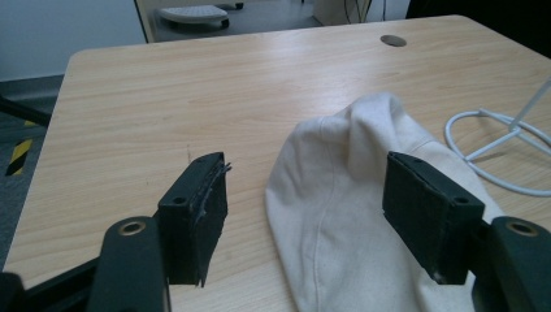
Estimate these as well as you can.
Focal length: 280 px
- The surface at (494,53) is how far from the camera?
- 516 millimeters
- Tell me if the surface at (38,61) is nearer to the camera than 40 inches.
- nope
